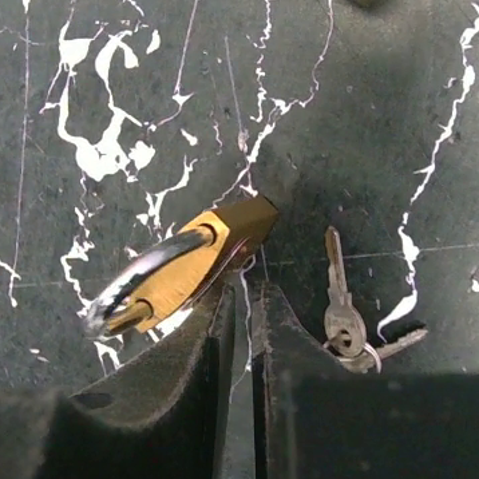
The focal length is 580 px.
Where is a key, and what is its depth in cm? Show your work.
Location: (343, 319)
Edge pixels: (330, 226), (349, 356)
Apparent size = √((349 - 330)² + (356 - 226)²) = 131 px
Actual size ≈ 3.7 cm
Depth = focal length · actual size / apparent size = 580 · 3.7 / 131 = 16.4 cm
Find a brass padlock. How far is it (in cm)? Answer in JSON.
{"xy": [173, 272], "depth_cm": 13.2}
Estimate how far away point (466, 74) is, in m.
0.137
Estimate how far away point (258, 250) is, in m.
0.162
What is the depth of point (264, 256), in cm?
16.2
